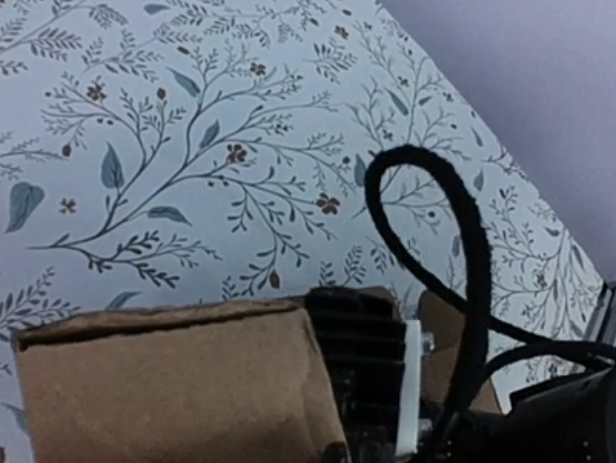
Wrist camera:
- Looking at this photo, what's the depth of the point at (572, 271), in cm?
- 50.6 cm, roughly.
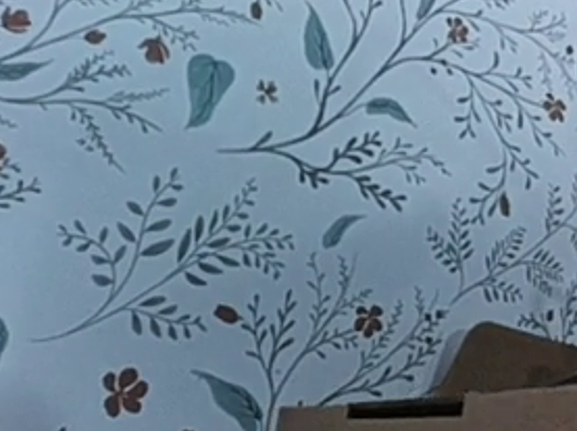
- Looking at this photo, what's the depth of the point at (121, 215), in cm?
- 24.9 cm, roughly.
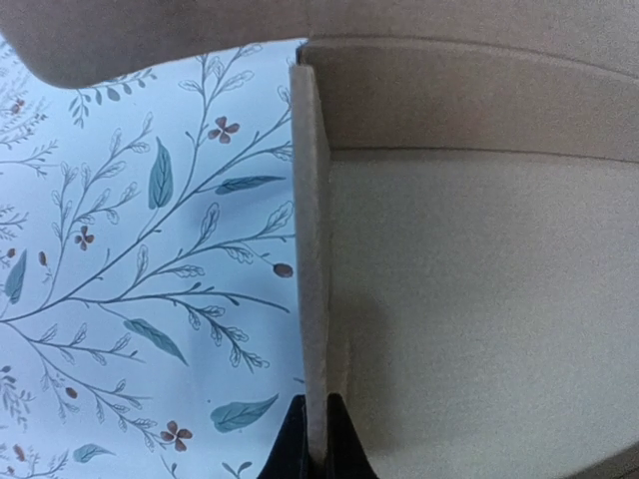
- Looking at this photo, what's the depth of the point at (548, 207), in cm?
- 12.6 cm, roughly.
